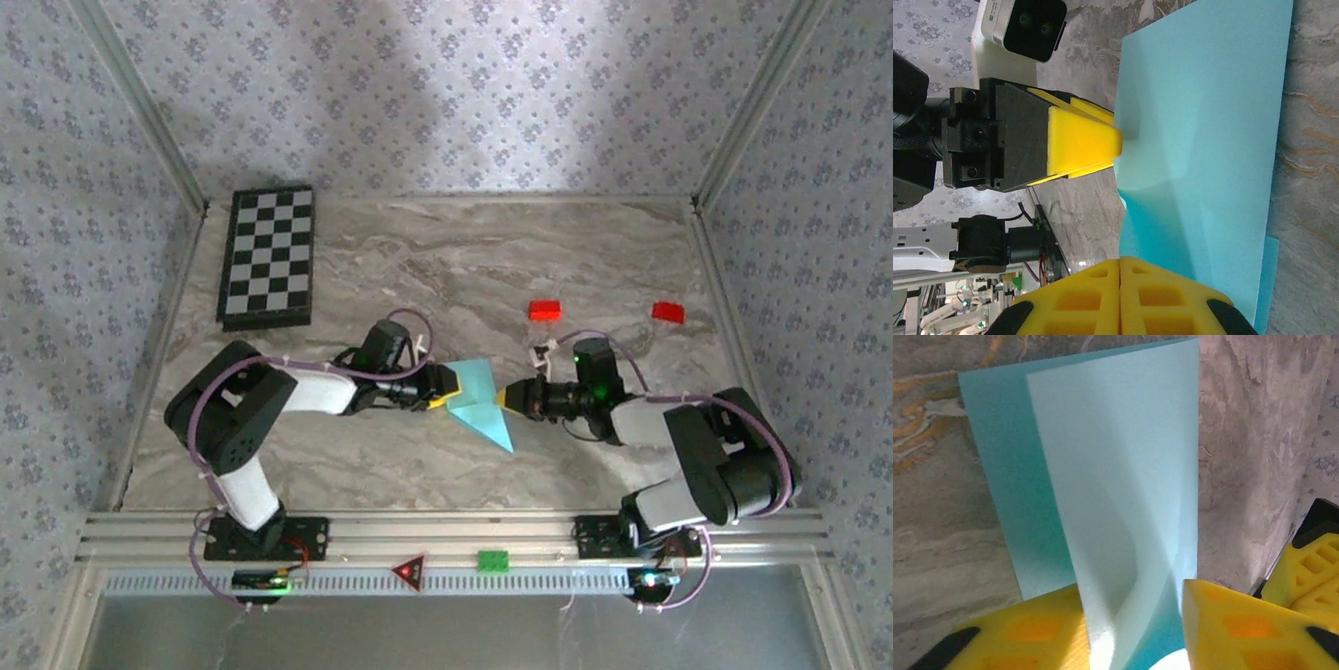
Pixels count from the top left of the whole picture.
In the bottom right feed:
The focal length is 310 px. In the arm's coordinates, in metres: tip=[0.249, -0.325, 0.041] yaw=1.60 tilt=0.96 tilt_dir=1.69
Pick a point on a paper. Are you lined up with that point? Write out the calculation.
Paper: at (1117, 488)
Going straight down, the gripper lands at: (1129, 591)
Offset right in the picture: about 0.000 m
Offset up in the picture: about 0.033 m
Picture right, in the arm's axes = (cos(yaw), sin(yaw)) = (cos(1.60), sin(1.60)) = (-0.029, 1.000)
Picture up, in the arm's axes = (-sin(yaw), cos(yaw)) = (-1.000, -0.029)
Move = offset right * picture right + offset up * picture up = 0.000 * (-0.029, 1.000) + 0.033 * (-1.000, -0.029) = (-0.033, -0.001) m
Target = tip + move = (0.249, -0.325) + (-0.033, -0.001) = (0.216, -0.326) m
Length of the move = sqrt((-0.033)^2 + (-0.001)^2) = 0.033 m
Lined up (within 0.02 m)? 0.033 >= 0.02, so no
